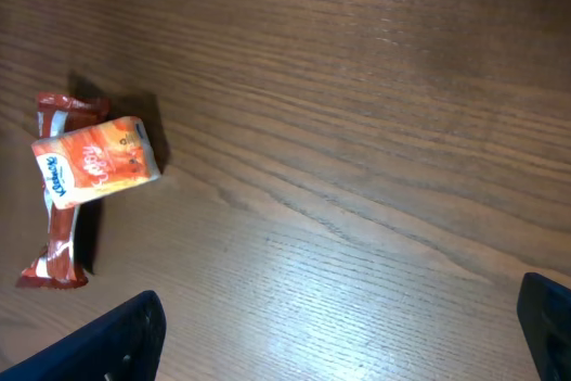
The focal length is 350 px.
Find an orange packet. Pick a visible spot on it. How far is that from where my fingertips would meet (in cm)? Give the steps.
Where the fingertips would meet: at (329, 313), depth ≈ 9.5 cm
Orange packet: at (96, 162), depth ≈ 25.6 cm
Forward = object depth − fingertip depth = 25.6 − 9.5 = 16.1 cm
Right of the fingertips ≈ -17.2 cm
Down from the fingertips ≈ -5.1 cm
Distance = √(forward² + right² + down²) = √(16.1² + (-17.2)² + (-5.1)²) = 24.1 cm
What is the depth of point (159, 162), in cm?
28.9
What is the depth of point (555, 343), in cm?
8.2
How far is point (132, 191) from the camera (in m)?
0.300
